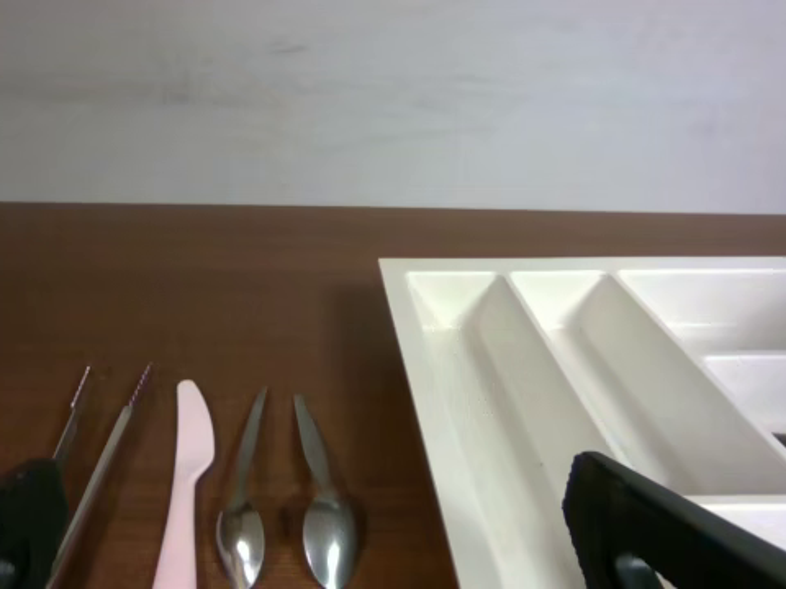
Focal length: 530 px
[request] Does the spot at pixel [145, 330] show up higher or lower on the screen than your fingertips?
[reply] Higher.
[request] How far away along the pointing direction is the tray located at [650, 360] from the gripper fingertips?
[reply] Approx. 22.3 centimeters.
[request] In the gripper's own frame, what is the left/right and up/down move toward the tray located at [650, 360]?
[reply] 21.8 centimeters right and 11.9 centimeters down.
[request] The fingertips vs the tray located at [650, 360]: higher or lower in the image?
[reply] Lower.
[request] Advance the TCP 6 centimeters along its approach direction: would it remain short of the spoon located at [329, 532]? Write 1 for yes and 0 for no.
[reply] 1
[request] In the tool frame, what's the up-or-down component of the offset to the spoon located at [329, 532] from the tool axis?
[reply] 14.2 centimeters down.
